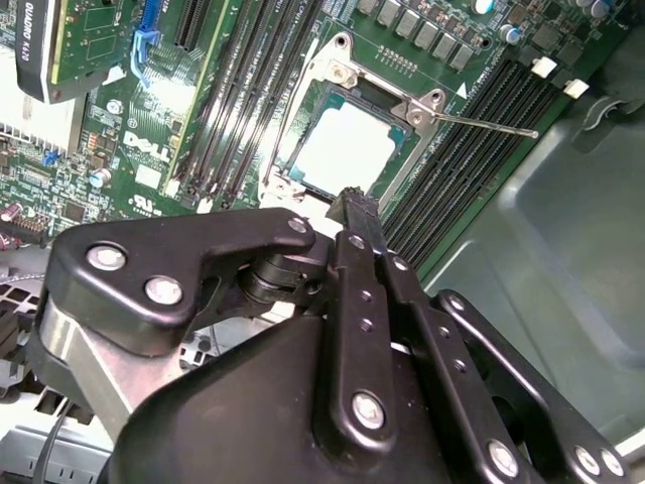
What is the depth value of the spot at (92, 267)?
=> around 6.7 cm
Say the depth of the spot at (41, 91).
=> around 14.1 cm
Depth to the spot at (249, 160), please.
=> around 22.3 cm
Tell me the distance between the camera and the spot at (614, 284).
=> around 15.1 cm
